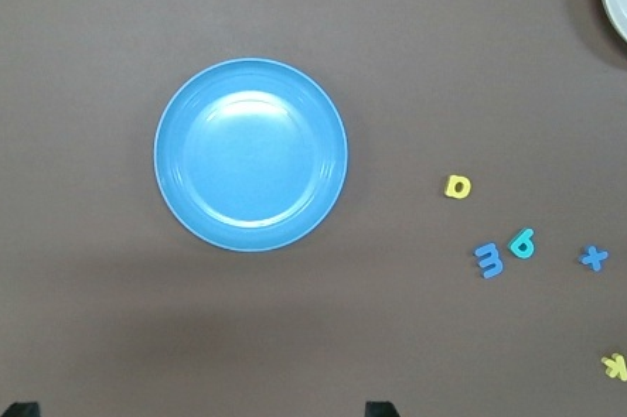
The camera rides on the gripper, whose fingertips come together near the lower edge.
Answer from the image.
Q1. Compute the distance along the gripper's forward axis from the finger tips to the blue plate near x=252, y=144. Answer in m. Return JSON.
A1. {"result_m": 0.420}

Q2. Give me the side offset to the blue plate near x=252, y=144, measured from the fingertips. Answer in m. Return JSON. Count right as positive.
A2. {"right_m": 0.023}

